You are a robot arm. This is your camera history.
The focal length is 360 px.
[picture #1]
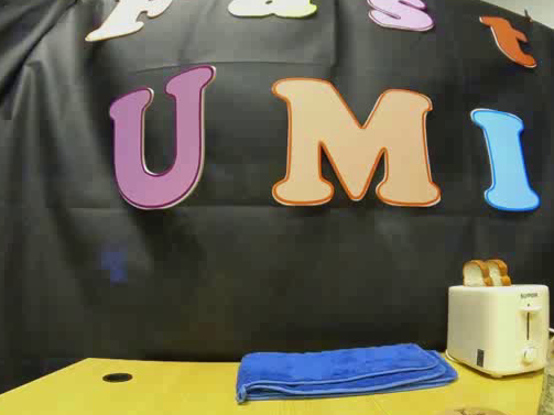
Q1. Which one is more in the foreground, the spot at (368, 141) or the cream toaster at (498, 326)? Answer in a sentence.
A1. Weighing the spot at (368, 141) against the cream toaster at (498, 326) for camera distance, the nearer is the cream toaster at (498, 326).

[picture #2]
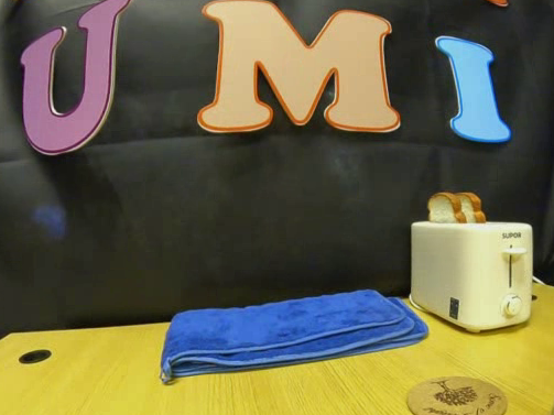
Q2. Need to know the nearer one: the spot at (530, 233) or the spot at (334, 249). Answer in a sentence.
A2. Looking at the spot at (530, 233) and the spot at (334, 249), what sits nearer the lens is the spot at (530, 233).

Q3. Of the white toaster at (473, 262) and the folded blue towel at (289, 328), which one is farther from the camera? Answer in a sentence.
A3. Of the folded blue towel at (289, 328) and the white toaster at (473, 262), the more remote from the camera is the folded blue towel.

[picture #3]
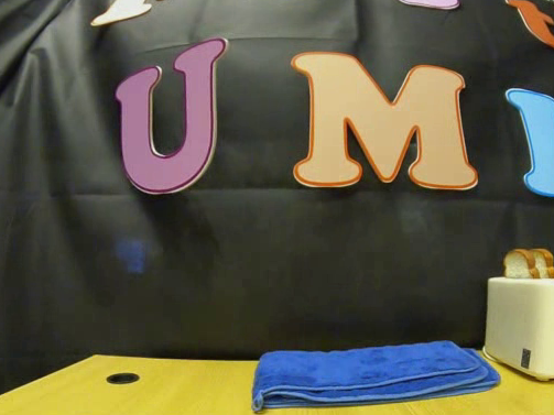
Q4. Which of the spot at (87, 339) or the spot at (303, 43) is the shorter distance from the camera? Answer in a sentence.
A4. Of the spot at (87, 339) and the spot at (303, 43), the shallower in depth is the spot at (87, 339).

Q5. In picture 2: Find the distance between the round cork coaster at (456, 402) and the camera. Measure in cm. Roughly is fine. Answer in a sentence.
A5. Measured from the camera, the round cork coaster at (456, 402) is 21 cm away.

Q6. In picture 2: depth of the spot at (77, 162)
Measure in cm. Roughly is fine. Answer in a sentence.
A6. The spot at (77, 162) appears at a camera distance of 54 cm.

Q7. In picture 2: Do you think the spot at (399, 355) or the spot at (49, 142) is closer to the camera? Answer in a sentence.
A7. The spot at (399, 355) and the spot at (49, 142) differ in depth, and the closer of them is the spot at (399, 355).

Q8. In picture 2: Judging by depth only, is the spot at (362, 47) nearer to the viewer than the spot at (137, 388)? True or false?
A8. False

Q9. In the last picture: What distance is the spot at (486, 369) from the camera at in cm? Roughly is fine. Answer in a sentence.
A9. The spot at (486, 369) sits 37 cm from the camera.

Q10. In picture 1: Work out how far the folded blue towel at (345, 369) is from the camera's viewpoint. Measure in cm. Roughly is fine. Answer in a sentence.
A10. The camera is separated from the folded blue towel at (345, 369) by 49 cm.

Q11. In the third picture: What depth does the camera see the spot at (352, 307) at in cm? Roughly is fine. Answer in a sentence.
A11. The depth of the spot at (352, 307) is 57 cm.

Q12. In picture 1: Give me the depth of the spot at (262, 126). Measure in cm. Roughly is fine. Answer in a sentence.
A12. The camera sees the spot at (262, 126) at a depth of 73 cm.

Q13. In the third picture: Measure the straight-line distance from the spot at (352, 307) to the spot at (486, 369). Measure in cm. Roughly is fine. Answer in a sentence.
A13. Between the spot at (352, 307) and the spot at (486, 369), the distance is 26 cm.

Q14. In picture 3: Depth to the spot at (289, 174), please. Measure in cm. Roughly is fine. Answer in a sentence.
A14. The camera sees the spot at (289, 174) at a depth of 63 cm.

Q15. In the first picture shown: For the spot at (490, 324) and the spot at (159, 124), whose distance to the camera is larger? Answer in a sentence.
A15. Between the spot at (490, 324) and the spot at (159, 124), the greater distance from the camera belongs to the spot at (159, 124).

